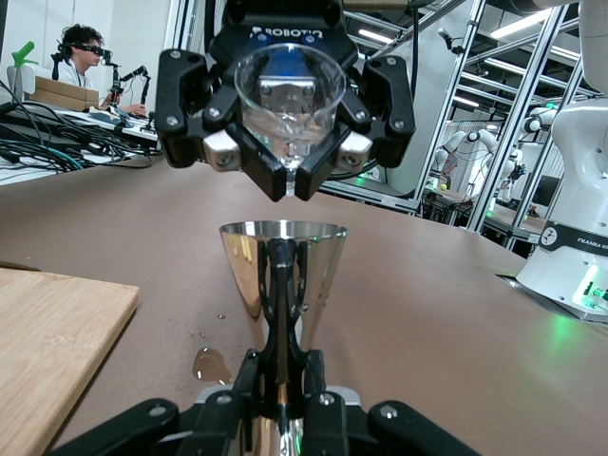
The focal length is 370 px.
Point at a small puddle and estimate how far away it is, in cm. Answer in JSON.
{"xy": [212, 364], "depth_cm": 28.7}
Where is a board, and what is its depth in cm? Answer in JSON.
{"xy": [47, 351], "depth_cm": 22.9}
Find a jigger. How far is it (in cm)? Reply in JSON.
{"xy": [282, 271], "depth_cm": 11.5}
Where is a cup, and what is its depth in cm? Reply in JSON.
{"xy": [287, 101], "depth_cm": 20.3}
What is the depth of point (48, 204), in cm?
52.6
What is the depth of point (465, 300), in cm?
60.0
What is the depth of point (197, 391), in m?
0.255
